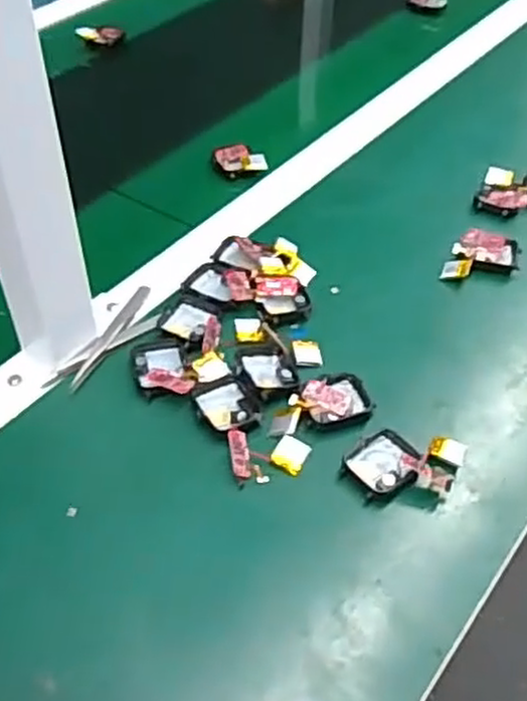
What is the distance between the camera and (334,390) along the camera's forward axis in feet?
1.59

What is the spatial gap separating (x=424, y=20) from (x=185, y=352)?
62.6 cm

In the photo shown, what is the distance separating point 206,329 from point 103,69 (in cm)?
46.0

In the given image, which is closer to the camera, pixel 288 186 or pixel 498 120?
pixel 288 186

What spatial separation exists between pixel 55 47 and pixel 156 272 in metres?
0.38

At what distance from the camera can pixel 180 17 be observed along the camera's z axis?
913 mm

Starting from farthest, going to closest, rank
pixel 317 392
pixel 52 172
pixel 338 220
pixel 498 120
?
pixel 498 120
pixel 338 220
pixel 317 392
pixel 52 172

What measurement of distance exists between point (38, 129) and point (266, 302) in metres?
0.21

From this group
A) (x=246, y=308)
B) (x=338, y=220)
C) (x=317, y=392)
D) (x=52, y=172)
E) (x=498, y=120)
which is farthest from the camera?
(x=498, y=120)

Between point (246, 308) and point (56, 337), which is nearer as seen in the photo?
point (56, 337)

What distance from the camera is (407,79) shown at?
802 millimetres

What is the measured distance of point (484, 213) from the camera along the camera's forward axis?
2.092 feet

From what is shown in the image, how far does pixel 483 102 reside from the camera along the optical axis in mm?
834

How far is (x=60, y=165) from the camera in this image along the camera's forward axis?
1.370 ft

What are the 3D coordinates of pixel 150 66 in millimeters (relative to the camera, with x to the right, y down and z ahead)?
(-133, -332, 884)

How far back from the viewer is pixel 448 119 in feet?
2.60

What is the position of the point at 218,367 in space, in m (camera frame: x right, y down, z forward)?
(-0.030, 0.011, 0.500)

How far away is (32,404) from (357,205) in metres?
0.34

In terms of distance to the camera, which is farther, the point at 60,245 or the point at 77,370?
the point at 77,370

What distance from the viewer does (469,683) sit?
99.1cm

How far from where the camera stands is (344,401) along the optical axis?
480 mm

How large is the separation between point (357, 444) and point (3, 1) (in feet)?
1.00

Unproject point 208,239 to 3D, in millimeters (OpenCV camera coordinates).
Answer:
(-44, -89, 603)
